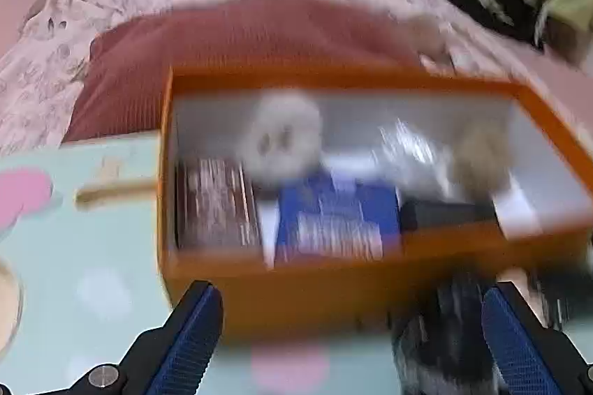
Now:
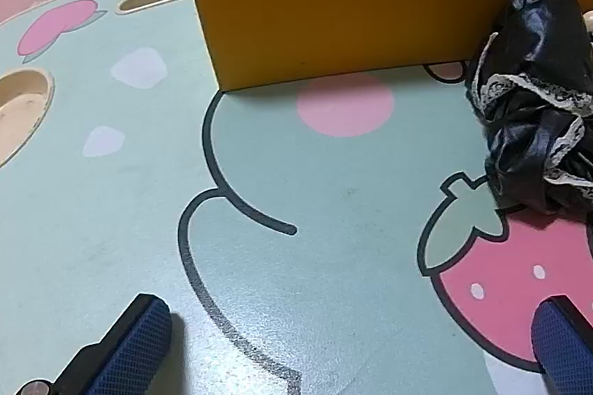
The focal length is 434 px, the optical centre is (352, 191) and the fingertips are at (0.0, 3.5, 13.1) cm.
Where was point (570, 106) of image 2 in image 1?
out of view
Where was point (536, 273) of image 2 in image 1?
out of view
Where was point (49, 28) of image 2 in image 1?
[7, 201]
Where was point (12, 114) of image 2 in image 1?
out of view
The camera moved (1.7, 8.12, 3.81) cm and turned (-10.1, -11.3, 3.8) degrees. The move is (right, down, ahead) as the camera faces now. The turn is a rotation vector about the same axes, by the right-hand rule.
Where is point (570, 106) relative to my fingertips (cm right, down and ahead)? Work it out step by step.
Same point in image 1: out of view, so can't triangulate
Depth by eye ~ 12.7 cm
Right of the camera ~ 7.2 cm
Down from the camera ~ -2.8 cm
From the fingertips = (right, down, depth) - fingertips = (7.2, -2.8, 12.7) - (0.0, 3.5, 13.1) = (7.2, -6.3, -0.4) cm
Between the fingers? no
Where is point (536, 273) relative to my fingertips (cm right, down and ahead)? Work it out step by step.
Same point in image 1: out of view, so can't triangulate
Depth by eye ~ 12.9 cm
Right of the camera ~ 5.9 cm
Down from the camera ~ 2.6 cm
From the fingertips = (right, down, depth) - fingertips = (5.9, 2.6, 12.9) - (0.0, 3.5, 13.1) = (5.9, -0.9, -0.2) cm
Between the fingers? no
